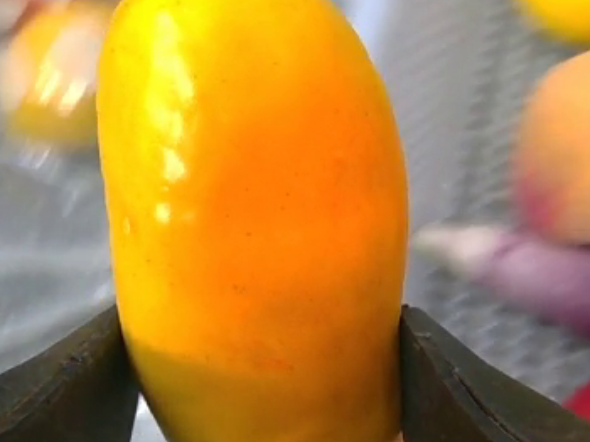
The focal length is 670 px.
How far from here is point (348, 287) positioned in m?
0.118

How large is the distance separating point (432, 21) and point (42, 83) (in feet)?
0.633

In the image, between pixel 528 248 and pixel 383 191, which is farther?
pixel 528 248

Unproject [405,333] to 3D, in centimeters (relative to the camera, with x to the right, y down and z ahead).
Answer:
(2.2, 2.2, 13.0)

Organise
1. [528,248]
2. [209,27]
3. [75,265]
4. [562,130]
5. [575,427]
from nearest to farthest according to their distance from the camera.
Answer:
1. [575,427]
2. [209,27]
3. [562,130]
4. [528,248]
5. [75,265]

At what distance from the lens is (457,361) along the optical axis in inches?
4.24

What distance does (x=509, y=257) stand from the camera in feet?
0.938

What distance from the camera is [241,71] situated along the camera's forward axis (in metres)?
0.106

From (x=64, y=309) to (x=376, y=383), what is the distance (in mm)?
264

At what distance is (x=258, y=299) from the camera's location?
113 mm

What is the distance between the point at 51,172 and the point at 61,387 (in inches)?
11.54

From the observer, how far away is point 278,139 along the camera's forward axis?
10.9cm

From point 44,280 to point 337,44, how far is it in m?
0.288

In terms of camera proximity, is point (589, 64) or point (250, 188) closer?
point (250, 188)

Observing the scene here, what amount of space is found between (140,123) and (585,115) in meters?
0.191

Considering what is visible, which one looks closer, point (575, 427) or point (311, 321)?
point (575, 427)

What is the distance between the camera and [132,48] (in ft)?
0.364

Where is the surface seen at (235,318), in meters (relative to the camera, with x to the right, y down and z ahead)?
(-0.010, 0.017, 0.114)

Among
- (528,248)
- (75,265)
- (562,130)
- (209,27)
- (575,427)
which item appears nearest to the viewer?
(575,427)

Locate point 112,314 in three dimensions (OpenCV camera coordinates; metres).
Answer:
(-0.037, 0.019, 0.135)

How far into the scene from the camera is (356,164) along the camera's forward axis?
0.381ft

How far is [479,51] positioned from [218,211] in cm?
26.1

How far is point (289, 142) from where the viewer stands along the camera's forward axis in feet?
0.360
